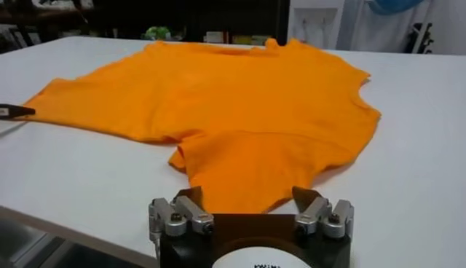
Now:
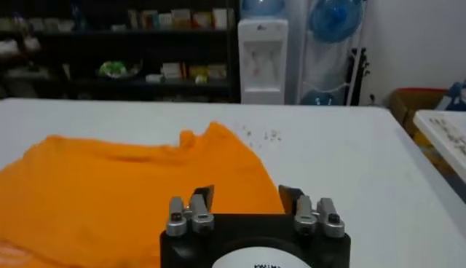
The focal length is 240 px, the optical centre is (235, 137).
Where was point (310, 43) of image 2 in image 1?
[366, 16]
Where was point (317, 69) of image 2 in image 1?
[370, 46]
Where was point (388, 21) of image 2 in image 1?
out of view
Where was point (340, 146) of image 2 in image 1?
[431, 83]
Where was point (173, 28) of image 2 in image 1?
out of view
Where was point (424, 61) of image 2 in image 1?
out of view
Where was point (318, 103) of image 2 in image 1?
hidden
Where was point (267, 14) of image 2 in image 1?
out of view
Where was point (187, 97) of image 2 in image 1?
hidden
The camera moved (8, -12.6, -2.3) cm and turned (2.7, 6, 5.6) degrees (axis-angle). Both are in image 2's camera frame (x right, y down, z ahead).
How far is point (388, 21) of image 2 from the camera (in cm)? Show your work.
Match in image 1: out of view, so can't triangulate
Depth by eye ≈ 159.6 cm
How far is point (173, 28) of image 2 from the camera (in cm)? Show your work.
Match in image 1: out of view, so can't triangulate
Depth by eye ≈ 167.8 cm
